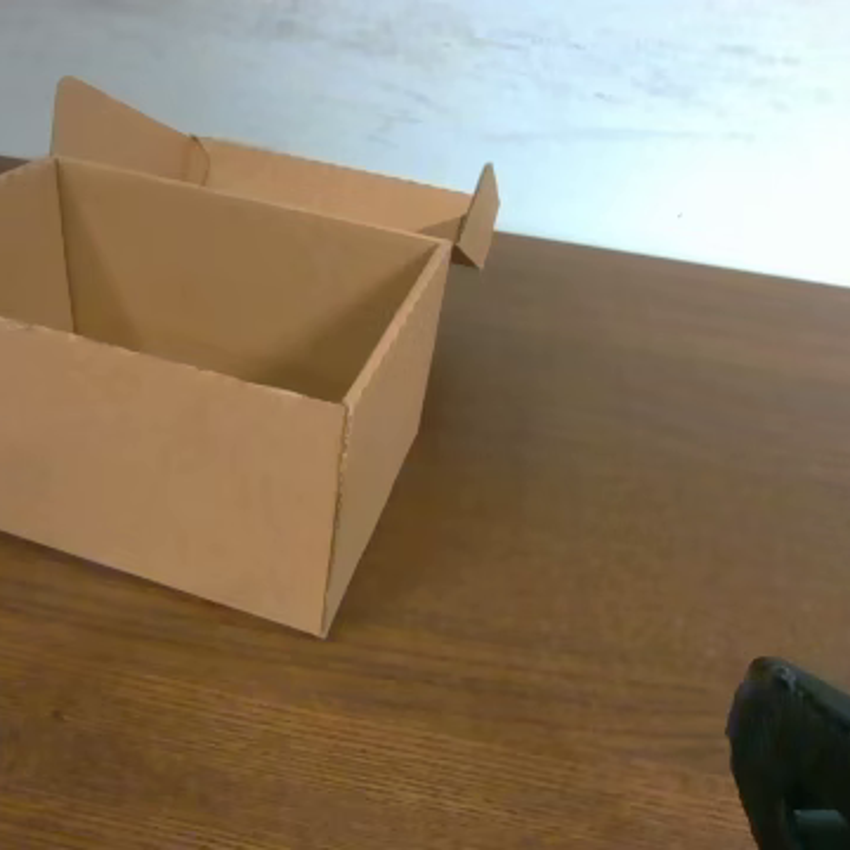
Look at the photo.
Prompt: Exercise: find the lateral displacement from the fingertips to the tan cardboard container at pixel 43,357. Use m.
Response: It's 0.099 meters to the left.

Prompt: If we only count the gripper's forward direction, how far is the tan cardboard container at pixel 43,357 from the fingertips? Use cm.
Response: 15.1 centimeters more.

